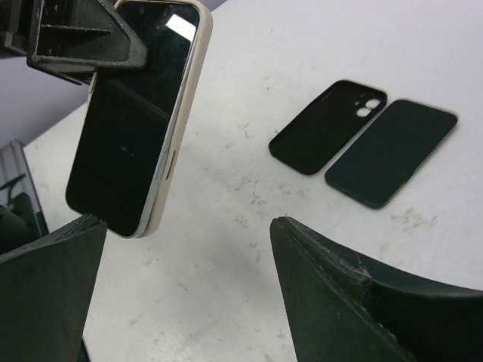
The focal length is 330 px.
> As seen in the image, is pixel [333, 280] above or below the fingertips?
below
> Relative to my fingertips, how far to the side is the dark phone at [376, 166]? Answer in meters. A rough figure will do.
right 0.20m
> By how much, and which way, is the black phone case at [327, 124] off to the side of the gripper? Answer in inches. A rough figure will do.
right 7in
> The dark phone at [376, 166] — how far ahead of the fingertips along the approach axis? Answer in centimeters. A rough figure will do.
16cm
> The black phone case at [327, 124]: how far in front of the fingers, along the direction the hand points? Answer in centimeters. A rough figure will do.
24cm
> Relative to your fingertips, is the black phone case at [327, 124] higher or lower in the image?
higher
